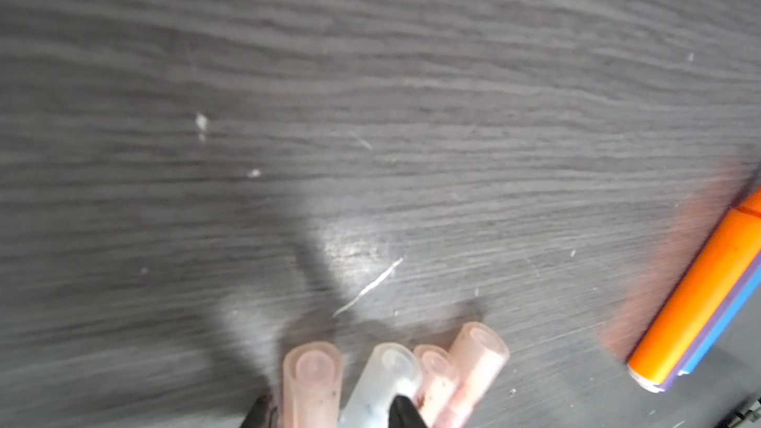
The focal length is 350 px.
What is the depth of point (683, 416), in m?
0.34
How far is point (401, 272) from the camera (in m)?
0.10
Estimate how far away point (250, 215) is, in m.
0.07
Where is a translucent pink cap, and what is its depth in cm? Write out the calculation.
Location: (312, 364)
Edge pixels: (283, 411), (338, 411)
Apparent span = 338 - 283 = 55 px
Real span ≈ 1.4 cm
Distance from the camera = focal length * real span / apparent span = 350 * 1.4 / 55 = 8.9 cm
